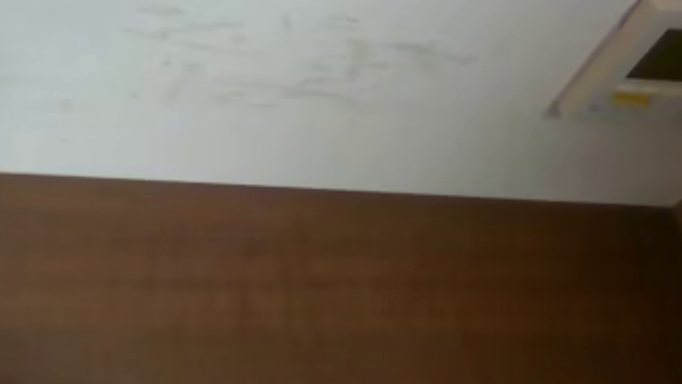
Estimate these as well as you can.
Need depth of the point at (439, 326) from the camera. Report lengths in inches.
Answer:
25.1 inches.
Which one is more distant from the lens: the point at (301, 254) or the point at (5, 236)?
Answer:
The point at (301, 254).
Does the point at (231, 26) appear closer to the camera than the point at (341, 238) in this picture? Yes or no?
Answer:
Yes.
